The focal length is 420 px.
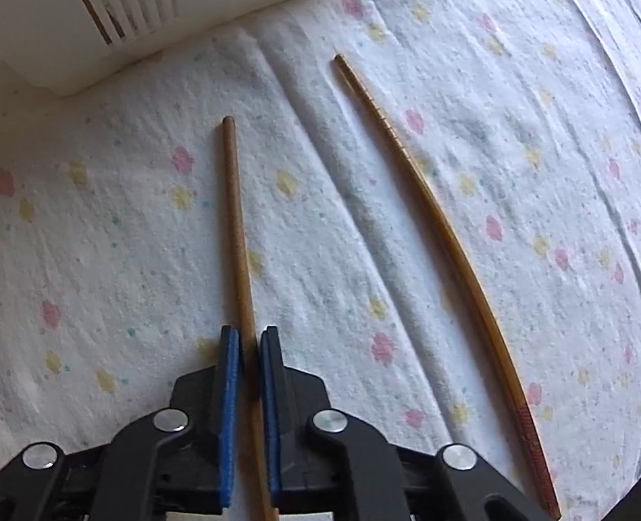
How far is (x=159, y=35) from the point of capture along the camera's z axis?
11.4 centimetres

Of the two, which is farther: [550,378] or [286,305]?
[550,378]

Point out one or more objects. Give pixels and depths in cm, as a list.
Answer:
- brown chopstick (234, 202): 13.0 cm

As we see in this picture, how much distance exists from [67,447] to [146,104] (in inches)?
4.94

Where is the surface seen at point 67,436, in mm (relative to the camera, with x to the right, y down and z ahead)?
(-86, 65, 117)

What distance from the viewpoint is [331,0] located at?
136 mm

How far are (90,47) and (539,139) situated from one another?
17.2 cm

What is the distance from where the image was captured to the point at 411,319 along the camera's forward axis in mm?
141

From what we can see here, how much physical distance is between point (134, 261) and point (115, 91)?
0.06 m

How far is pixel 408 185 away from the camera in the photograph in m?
0.14

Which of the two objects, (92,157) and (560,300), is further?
(560,300)

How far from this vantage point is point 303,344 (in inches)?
5.27

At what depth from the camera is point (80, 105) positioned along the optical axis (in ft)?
0.39

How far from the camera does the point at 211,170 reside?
129mm

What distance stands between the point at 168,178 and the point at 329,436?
94 mm

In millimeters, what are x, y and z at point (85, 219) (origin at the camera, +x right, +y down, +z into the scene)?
(-77, -13, 121)

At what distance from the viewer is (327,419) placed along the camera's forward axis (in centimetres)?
8.1

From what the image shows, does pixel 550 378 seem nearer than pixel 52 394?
No
